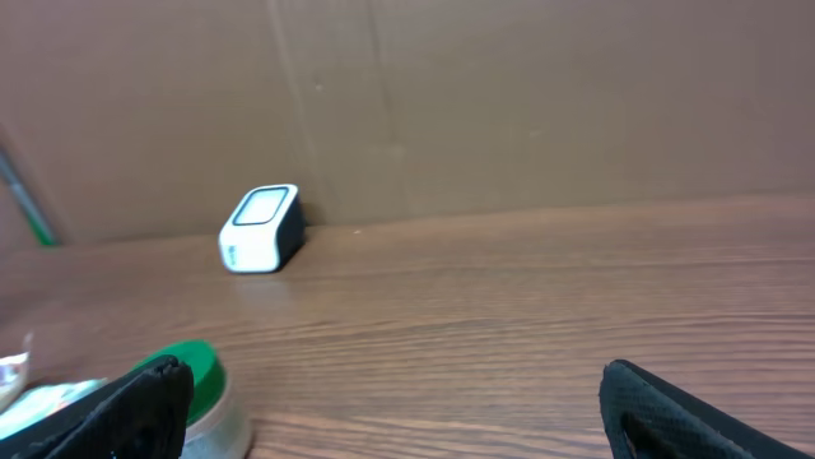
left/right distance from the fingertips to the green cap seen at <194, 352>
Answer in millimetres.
152 millimetres to the left.
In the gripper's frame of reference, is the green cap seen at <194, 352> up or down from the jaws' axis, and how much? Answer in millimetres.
134 millimetres down.
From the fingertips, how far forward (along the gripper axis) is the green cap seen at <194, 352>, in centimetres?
Roughly 15.9 centimetres.
